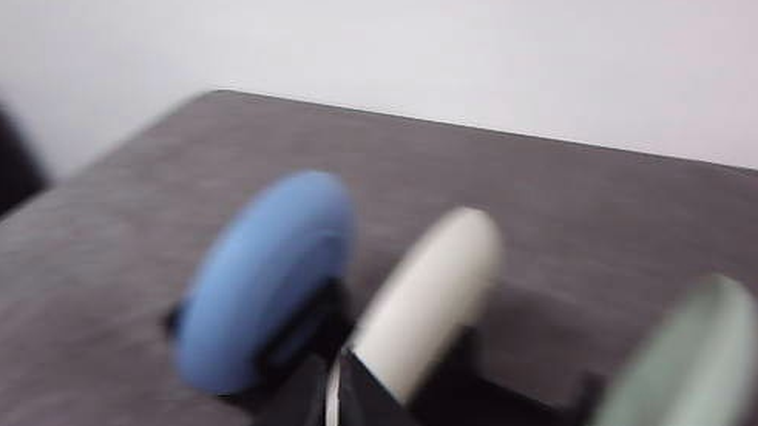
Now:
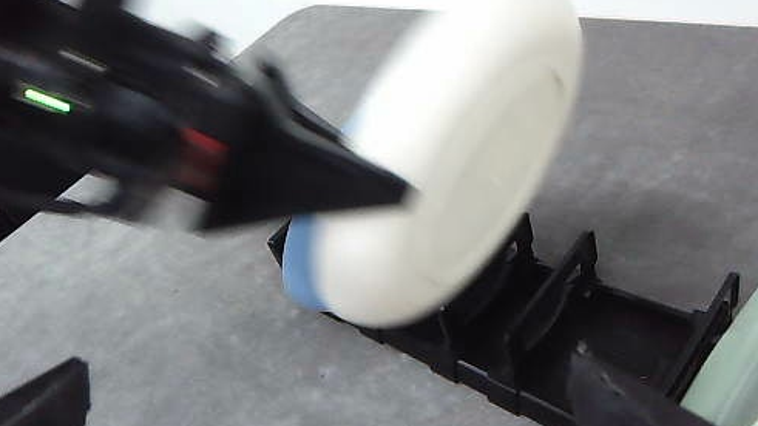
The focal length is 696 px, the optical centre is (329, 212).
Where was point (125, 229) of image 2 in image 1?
[10, 299]
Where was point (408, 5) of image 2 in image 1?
[311, 96]
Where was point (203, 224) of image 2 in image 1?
moved
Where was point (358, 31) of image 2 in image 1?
[266, 118]
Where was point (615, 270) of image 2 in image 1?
[491, 363]
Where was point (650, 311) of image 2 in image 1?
[521, 403]
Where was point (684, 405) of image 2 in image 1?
out of view
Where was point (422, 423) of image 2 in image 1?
out of view
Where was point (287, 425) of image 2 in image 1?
out of view
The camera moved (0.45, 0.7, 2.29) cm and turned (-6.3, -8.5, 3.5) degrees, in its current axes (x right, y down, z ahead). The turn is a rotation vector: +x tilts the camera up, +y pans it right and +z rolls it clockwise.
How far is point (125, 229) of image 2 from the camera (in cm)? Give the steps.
In image 1: (10, 299)
Lens distortion: small
Corrected for the turn = (10, 299) rotated by (6.3, 8.5, -3.5) degrees = (133, 234)
Shift in x = 133 - 125 = 8 px, too small to triangulate
Estimated depth ≈ 82.5 cm
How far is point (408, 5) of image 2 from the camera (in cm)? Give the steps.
In image 1: (311, 96)
Lens distortion: small
Corrected for the turn = (311, 96) rotated by (6.3, 8.5, -3.5) degrees = (406, 13)
Shift in y = 13 - 5 = 8 px, too small to triangulate
Estimated depth ≈ 99.9 cm
